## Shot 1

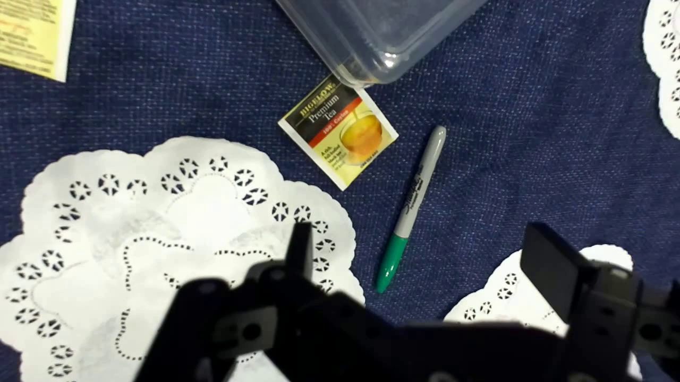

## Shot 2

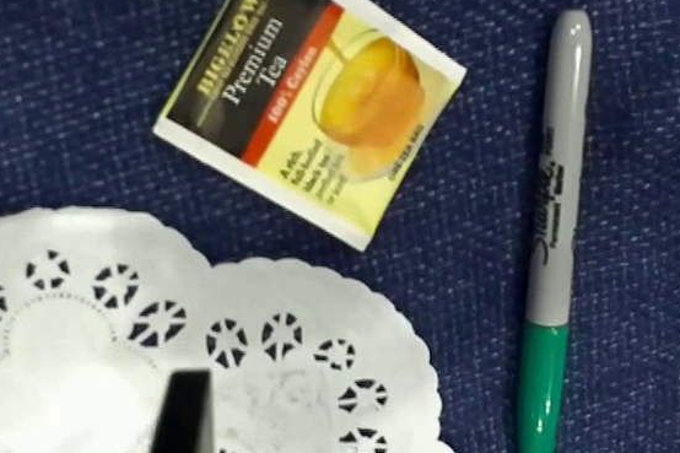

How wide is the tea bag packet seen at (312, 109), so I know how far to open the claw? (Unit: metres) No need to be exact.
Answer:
0.06 m.
